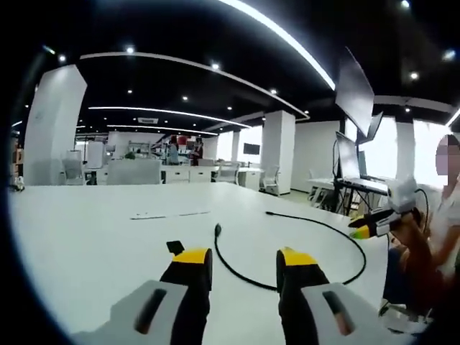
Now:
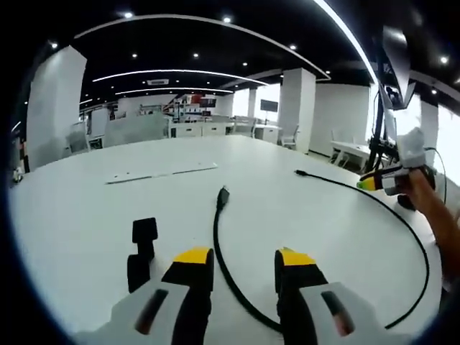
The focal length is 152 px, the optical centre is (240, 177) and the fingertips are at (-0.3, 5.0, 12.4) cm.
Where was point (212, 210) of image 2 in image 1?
[211, 239]
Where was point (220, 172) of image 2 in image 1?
[212, 216]
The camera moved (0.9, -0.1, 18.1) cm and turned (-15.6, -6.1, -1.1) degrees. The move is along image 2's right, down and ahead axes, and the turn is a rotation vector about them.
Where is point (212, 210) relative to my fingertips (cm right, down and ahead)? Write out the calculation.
In image 1: (211, 239)
Lens distortion: too large to triangulate
Depth by eye ~ 21.9 cm
Right of the camera ~ -4.1 cm
Down from the camera ~ 5.0 cm
From the fingertips = (right, down, depth) - fingertips = (-4.1, 5.0, 21.9) - (-0.3, 5.0, 12.4) = (-3.8, 0.0, 9.5) cm
Would closing now pinch that exact spot? no
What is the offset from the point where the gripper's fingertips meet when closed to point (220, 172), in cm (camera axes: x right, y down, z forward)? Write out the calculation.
In image 1: (212, 216)
Lens distortion: too large to triangulate
Depth by eye ~ 36.3 cm
Right of the camera ~ -4.8 cm
Down from the camera ~ -1.0 cm
From the fingertips = (right, down, depth) - fingertips = (-4.8, -1.0, 36.3) - (-0.3, 5.0, 12.4) = (-4.5, -6.0, 23.9) cm
Would closing now pinch that exact spot? no
